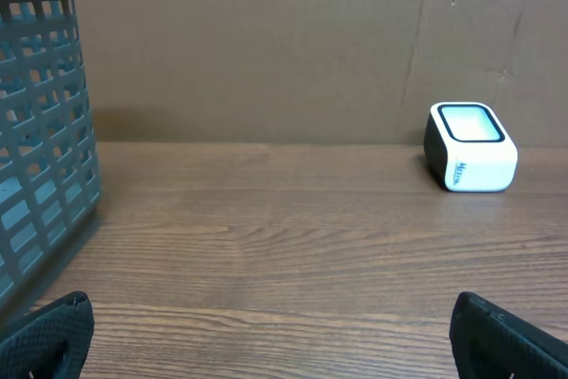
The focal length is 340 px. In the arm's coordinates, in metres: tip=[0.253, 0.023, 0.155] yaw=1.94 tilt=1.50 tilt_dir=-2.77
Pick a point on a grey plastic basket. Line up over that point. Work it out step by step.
Grey plastic basket: pixel (1, 158)
Going straight down, the gripper lands: below the picture
Error right in the picture ≈ -0.199 m
Error up in the picture ≈ 0.166 m
Picture right, in the arm's axes = (cos(yaw), sin(yaw)) = (cos(1.94), sin(1.94)) = (-0.361, 0.933)
Picture up, in the arm's axes = (-sin(yaw), cos(yaw)) = (-0.933, -0.361)
Move = error right × picture right + error up × picture up = -0.199 × (-0.361, 0.933) + 0.166 × (-0.933, -0.361) = (-0.083, -0.246) m
Goal = tip + move = (0.253, 0.023) + (-0.083, -0.246) = (0.170, -0.223) m
Length of the move = √((-0.083)² + (-0.246)²) = 0.260 m
Lined up already (within 0.02 m)? 0.260 ≥ 0.02, so no
